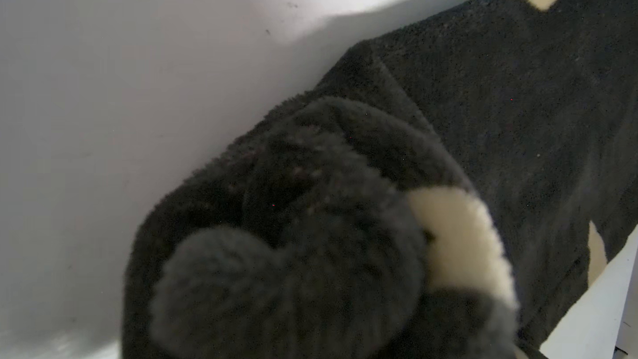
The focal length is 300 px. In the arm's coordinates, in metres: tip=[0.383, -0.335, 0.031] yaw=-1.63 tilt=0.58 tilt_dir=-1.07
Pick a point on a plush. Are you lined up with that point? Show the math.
Plush: at (557, 136)
Where the gripper would land: (252, 275)
Offset right in the picture ≈ 0.179 m
Offset up in the picture ≈ 0.037 m
Picture right, in the arm's axes = (cos(yaw), sin(yaw)) = (cos(-1.63), sin(-1.63)) = (-0.059, -0.998)
Picture up, in the arm's axes = (-sin(yaw), cos(yaw)) = (0.998, -0.059)
Move = offset right × picture right + offset up × picture up = 0.179 × (-0.059, -0.998) + 0.037 × (0.998, -0.059) = (0.026, -0.181) m
New position = tip + move = (0.383, -0.335) + (0.026, -0.181) = (0.409, -0.516) m
Length of the move = √(0.026² + (-0.181)²) = 0.183 m
Lined up (within 0.02 m)? 0.183 ≥ 0.02, so no
